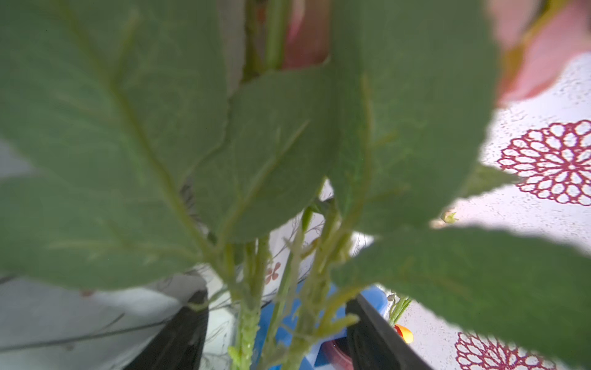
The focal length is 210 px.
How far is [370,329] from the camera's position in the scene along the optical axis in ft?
0.231

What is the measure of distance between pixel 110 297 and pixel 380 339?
8.4 centimetres

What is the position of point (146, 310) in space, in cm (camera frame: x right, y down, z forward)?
(-4.7, 4.2, 7.2)

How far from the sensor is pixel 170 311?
8.0 cm

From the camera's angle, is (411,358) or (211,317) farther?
(211,317)

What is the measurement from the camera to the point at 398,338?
0.063 m

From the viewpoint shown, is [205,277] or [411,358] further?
[205,277]

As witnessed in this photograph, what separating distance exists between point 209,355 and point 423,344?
2.495ft

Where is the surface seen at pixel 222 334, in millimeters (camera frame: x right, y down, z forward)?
(-29, 71, 103)

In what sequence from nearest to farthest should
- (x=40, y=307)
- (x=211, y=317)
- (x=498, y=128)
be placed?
(x=40, y=307)
(x=211, y=317)
(x=498, y=128)

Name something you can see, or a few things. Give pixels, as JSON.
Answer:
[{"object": "stems", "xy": [249, 320]}]

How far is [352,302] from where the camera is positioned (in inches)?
3.18

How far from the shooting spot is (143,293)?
0.227ft

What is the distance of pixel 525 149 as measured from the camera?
0.367m

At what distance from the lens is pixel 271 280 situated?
0.122 m

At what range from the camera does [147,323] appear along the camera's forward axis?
74mm

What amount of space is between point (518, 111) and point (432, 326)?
582 millimetres

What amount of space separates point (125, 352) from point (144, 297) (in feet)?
0.069
